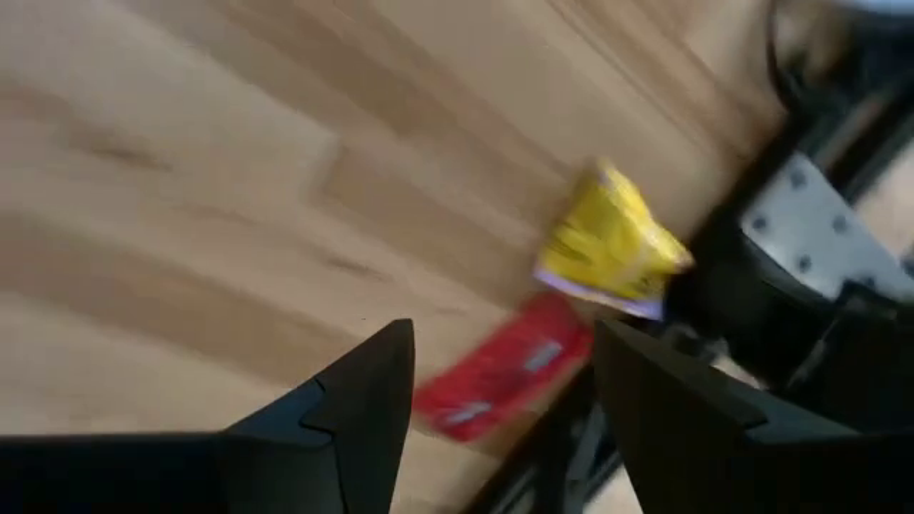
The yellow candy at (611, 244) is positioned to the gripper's right.
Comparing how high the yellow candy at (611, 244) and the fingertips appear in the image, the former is higher.
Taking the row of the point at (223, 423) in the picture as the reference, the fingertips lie above it.
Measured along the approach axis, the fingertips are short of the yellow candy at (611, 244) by 140 mm.
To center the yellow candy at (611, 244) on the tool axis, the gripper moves 67 mm right and 25 mm down.
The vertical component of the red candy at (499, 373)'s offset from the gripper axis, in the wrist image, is 116 mm down.
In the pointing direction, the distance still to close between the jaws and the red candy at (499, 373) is 154 mm.
